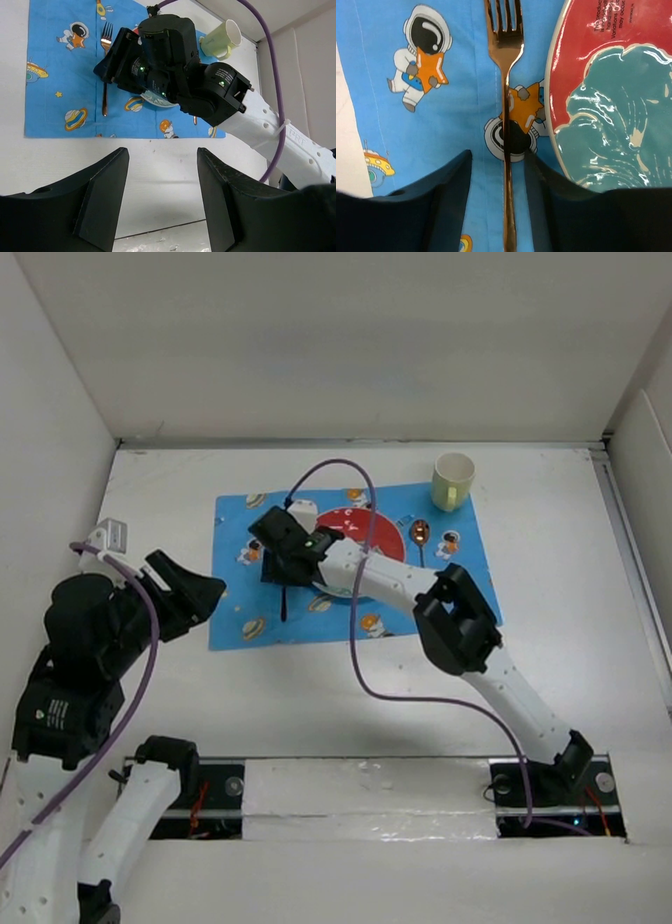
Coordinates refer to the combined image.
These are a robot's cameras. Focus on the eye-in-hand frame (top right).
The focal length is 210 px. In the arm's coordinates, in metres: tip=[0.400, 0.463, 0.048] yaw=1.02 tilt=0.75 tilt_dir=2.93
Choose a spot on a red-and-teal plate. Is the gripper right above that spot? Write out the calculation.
Red-and-teal plate: pixel (614, 105)
Where the gripper would land: (499, 153)
Offset right in the image ≈ 0.073 m
Offset up in the image ≈ 0.036 m
Image right, in the arm's axes = (cos(yaw), sin(yaw)) = (cos(1.02), sin(1.02)) = (0.523, 0.852)
Image up, in the arm's axes = (-sin(yaw), cos(yaw)) = (-0.852, 0.523)
Move = offset right × image right + offset up × image up = 0.073 × (0.523, 0.852) + 0.036 × (-0.852, 0.523) = (0.008, 0.081) m
Target = tip + move = (0.400, 0.463) + (0.008, 0.081) = (0.408, 0.544) m
Length of the move = √(0.008² + 0.081²) = 0.081 m
Lined up (within 0.02 m)? 0.081 ≥ 0.02, so no
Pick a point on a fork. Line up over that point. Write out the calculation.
Fork: pixel (505, 53)
Where the gripper would land: (499, 153)
Offset right in the image ≈ 0.008 m
Offset up in the image ≈ 0.068 m
Image right, in the arm's axes = (cos(yaw), sin(yaw)) = (cos(1.02), sin(1.02)) = (0.523, 0.852)
Image up, in the arm's axes = (-sin(yaw), cos(yaw)) = (-0.852, 0.523)
Move = offset right × image right + offset up × image up = 0.008 × (0.523, 0.852) + 0.068 × (-0.852, 0.523) = (-0.054, 0.042) m
Target = tip + move = (0.400, 0.463) + (-0.054, 0.042) = (0.346, 0.505) m
Length of the move = √((-0.054)² + 0.042²) = 0.068 m
Already lined up (within 0.02 m)? 0.068 ≥ 0.02, so no
